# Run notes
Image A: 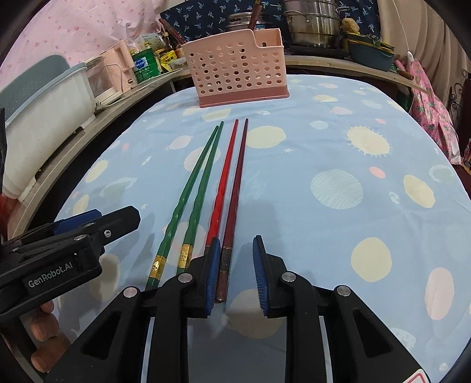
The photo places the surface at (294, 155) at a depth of 18.8 cm.
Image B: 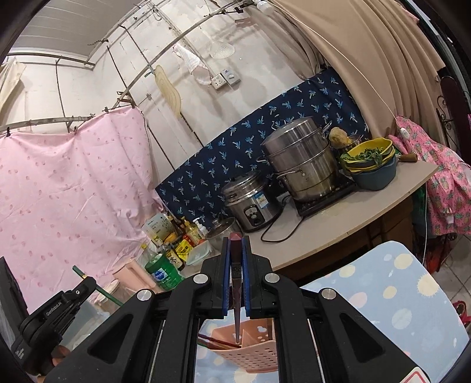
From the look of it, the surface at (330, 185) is 70.2 cm from the camera.
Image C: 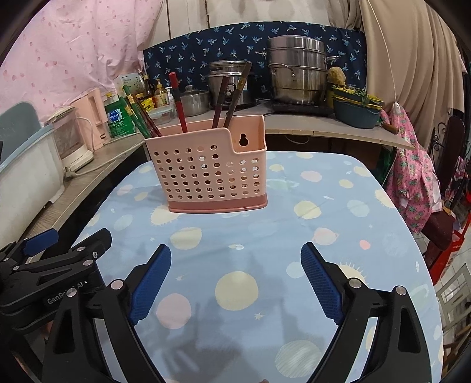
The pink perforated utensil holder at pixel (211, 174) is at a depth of 27.8 cm.
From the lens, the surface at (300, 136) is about 61.6 cm away.
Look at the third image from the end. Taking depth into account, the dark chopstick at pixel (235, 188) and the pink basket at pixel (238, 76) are 24.7 cm apart.
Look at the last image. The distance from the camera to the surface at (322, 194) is 32.9 cm.
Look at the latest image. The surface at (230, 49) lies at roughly 82.8 cm from the camera.
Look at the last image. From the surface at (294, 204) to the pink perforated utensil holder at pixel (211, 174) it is 15.4 cm.
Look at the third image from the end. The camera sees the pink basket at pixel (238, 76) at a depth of 28.7 cm.
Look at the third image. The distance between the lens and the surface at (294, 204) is 31.5 cm.
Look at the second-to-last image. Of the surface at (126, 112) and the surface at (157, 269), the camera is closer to the surface at (157, 269).
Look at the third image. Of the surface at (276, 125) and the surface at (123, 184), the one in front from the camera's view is the surface at (123, 184).
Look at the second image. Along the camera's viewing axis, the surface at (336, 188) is 69.8 cm out.
